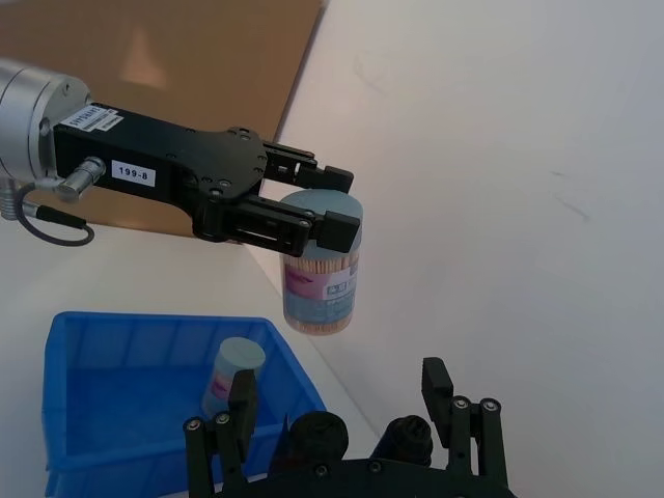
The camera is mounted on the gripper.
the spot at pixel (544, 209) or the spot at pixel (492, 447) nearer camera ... The spot at pixel (492, 447)
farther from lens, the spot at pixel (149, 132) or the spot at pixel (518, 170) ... The spot at pixel (518, 170)
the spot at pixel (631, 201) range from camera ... 33.4 centimeters
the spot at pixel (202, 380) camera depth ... 48.3 centimeters
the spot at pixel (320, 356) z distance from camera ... 63.1 centimeters
